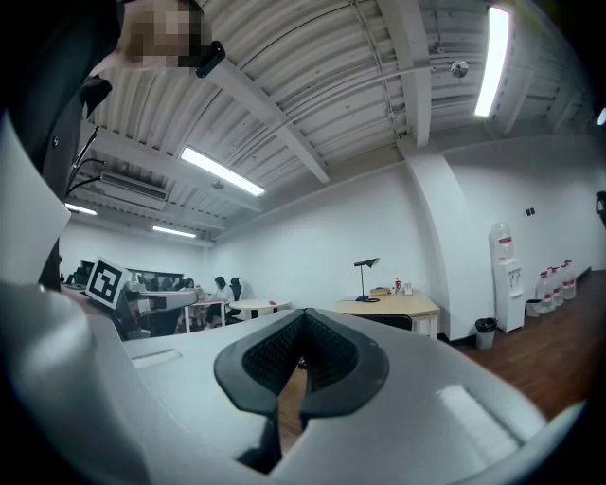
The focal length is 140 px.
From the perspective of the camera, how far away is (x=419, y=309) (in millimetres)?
844

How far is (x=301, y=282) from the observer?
2.547 metres

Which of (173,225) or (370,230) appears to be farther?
(173,225)

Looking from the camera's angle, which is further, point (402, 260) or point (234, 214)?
point (234, 214)

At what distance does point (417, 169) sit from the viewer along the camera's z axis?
5.236ft

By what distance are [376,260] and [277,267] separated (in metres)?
1.995

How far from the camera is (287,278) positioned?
2.724 metres

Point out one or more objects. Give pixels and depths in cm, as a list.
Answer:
- table (386, 307): 112.0 cm

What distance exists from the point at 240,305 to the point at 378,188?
9.068 ft

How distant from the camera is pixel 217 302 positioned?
7.442 ft

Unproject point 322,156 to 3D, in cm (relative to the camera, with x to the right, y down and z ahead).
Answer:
(27.0, -141.5, 226.4)

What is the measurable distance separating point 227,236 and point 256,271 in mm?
1827

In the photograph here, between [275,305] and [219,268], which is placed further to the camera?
[219,268]

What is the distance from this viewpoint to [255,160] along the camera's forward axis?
2.173 metres

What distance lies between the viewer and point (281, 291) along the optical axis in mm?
2754

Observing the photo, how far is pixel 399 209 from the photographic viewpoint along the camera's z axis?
1.883 m

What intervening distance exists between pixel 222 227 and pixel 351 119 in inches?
168.47

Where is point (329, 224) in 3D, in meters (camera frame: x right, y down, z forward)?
(0.403, -0.251, 2.443)
